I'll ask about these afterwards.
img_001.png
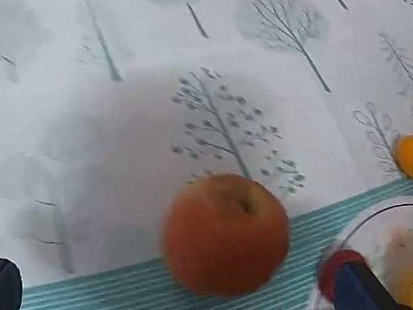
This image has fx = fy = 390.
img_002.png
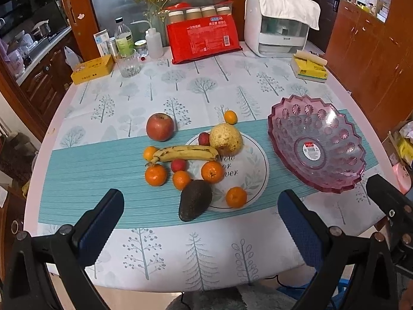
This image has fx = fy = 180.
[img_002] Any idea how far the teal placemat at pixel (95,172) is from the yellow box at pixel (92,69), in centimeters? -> 46.1 cm
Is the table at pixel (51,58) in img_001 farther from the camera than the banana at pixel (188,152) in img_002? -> No
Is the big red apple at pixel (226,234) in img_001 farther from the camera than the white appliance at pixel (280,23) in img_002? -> No
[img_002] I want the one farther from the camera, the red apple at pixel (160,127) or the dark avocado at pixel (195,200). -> The red apple
